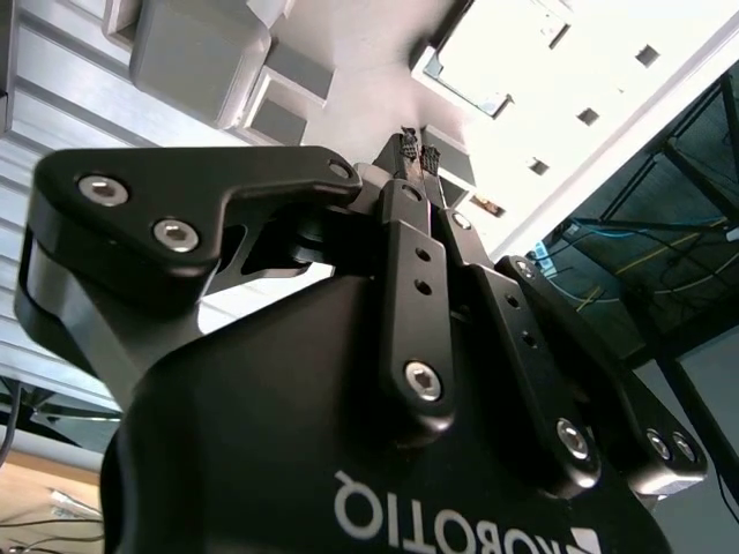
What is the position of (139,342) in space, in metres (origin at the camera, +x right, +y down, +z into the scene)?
(-0.037, 0.011, 0.073)

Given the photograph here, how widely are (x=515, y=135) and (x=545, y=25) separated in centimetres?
6.8

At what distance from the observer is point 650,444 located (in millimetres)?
91

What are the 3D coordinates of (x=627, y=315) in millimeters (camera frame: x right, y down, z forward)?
(845, 130, 1474)

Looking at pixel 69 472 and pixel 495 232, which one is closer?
pixel 495 232

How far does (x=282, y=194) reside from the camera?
102 millimetres

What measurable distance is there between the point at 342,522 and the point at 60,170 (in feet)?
0.23

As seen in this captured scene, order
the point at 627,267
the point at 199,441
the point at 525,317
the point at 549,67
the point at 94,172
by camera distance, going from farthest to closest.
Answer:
the point at 627,267, the point at 549,67, the point at 525,317, the point at 94,172, the point at 199,441

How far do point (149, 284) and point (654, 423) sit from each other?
0.10 m

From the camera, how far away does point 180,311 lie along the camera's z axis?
7.8 centimetres

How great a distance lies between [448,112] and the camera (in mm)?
263

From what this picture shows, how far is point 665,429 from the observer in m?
0.10

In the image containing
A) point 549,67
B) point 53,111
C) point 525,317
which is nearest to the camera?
point 525,317

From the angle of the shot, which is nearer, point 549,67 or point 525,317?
point 525,317

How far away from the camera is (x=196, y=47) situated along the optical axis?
0.367ft

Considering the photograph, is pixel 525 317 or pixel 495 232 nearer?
pixel 525 317

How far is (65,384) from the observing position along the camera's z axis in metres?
0.46

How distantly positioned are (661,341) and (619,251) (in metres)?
0.27

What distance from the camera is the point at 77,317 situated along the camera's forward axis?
8.1 centimetres

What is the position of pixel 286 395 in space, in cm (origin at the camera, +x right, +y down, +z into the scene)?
(-1.2, 1.8, 6.8)

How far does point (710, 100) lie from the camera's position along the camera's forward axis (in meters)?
1.02

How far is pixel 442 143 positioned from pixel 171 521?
0.25 m

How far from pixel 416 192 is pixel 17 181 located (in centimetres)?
30.7
